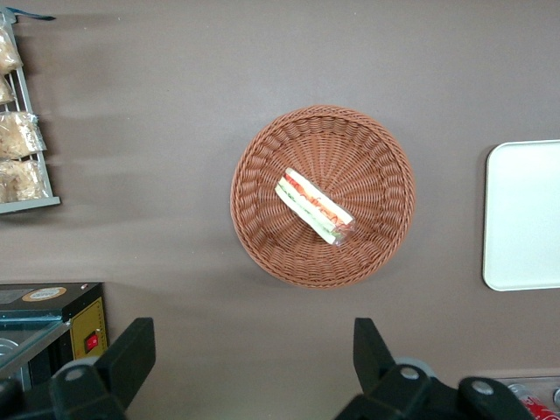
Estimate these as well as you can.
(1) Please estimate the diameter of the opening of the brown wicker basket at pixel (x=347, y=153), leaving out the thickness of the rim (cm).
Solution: about 27.7 centimetres
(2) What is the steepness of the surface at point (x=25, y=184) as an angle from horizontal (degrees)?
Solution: about 17°
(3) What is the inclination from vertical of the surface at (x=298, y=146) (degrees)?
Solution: about 85°
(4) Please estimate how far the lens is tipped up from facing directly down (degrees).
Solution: about 8°
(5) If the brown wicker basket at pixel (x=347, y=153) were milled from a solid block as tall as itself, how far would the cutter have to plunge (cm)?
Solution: about 4.6 centimetres
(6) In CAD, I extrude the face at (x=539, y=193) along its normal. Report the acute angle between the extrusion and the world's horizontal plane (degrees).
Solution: about 90°
